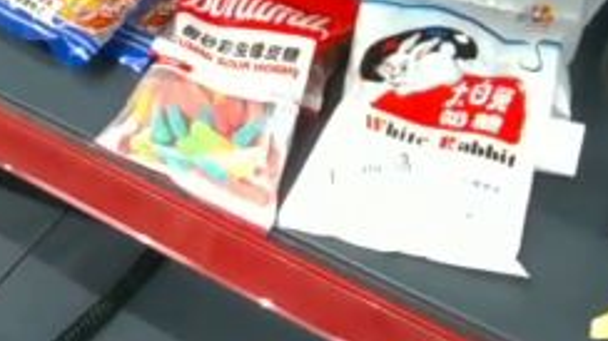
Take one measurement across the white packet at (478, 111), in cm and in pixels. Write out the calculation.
Physical span ≈ 13.9 cm
Opposite edges: (347, 79), (579, 137)
Span in pixels = sqrt((579 - 347)^2 + (137 - 79)^2) = 239 px
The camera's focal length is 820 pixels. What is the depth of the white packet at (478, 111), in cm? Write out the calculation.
Distance from the camera = focal length * physical span / span in pixels = 820 * 13.9 / 239 = 47.7 cm
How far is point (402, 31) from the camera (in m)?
0.52
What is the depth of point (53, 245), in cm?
93.6
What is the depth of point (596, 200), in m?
0.48
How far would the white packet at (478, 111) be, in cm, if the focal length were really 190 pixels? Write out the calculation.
Distance from the camera = focal length * physical span / span in pixels = 190 * 13.9 / 239 = 11.1 cm
